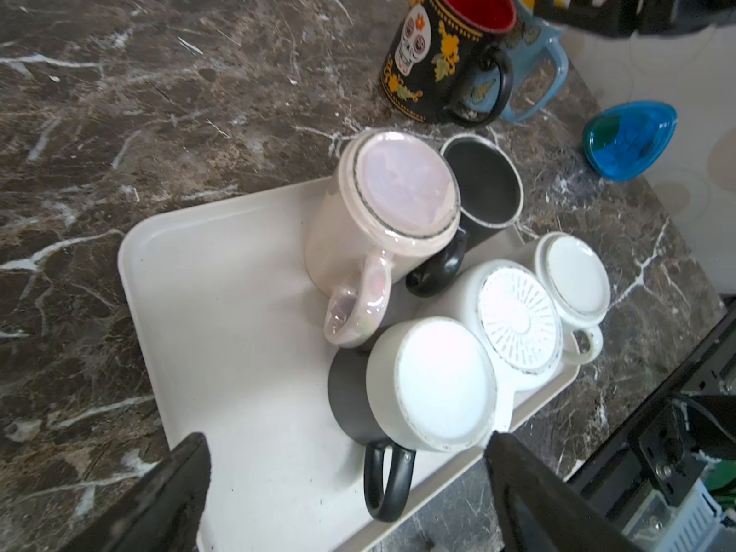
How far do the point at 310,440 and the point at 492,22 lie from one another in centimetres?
42.9

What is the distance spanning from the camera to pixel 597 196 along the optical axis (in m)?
0.477

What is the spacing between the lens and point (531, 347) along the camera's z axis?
0.226m

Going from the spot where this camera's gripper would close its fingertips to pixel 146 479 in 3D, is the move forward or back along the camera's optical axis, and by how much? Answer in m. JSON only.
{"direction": "back", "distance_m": 0.024}

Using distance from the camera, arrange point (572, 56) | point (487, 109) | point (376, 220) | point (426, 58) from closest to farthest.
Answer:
1. point (376, 220)
2. point (426, 58)
3. point (487, 109)
4. point (572, 56)

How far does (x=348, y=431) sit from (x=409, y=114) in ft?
1.097

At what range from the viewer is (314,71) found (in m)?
0.351

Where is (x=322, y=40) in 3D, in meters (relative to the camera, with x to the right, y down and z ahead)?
(-0.056, -0.265, 0.371)

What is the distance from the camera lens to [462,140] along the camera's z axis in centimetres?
25.3

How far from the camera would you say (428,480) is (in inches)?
10.06

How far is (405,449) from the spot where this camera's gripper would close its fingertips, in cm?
11.1

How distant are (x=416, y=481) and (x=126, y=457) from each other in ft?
0.692

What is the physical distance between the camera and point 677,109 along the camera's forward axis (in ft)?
1.776

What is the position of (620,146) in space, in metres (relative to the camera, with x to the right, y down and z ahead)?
(0.358, -0.173, 0.462)

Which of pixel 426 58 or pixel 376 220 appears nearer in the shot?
pixel 376 220

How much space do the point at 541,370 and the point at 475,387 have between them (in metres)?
0.070

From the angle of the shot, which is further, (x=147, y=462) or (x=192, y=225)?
(x=192, y=225)

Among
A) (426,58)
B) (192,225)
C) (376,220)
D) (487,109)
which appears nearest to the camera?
(376,220)

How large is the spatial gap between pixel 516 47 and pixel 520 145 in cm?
12.5

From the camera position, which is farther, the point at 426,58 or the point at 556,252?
the point at 426,58

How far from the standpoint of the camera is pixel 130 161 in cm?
24.7

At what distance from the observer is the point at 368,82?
378 mm

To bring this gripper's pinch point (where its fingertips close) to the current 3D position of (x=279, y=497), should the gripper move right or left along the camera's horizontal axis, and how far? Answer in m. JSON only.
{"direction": "left", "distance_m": 0.056}

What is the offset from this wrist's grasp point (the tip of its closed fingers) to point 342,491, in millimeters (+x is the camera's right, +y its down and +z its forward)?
(-13, 100, 137)

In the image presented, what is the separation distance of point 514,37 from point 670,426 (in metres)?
0.434

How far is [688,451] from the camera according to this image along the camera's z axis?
1.174 ft

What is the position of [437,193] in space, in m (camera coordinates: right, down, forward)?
(0.043, -0.048, 0.197)
